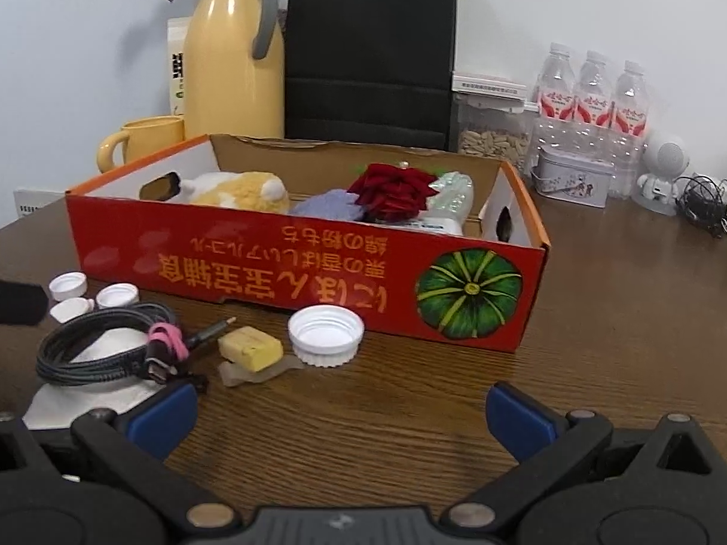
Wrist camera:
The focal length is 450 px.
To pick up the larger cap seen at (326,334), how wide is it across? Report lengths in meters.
The estimated width of the larger cap seen at (326,334) is 0.040 m.
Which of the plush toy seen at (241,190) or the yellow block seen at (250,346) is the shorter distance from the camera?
Of the two, the plush toy seen at (241,190) and the yellow block seen at (250,346), the one nearest the camera is the yellow block.
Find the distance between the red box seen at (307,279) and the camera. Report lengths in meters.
The distance from the camera to the red box seen at (307,279) is 0.257 m.
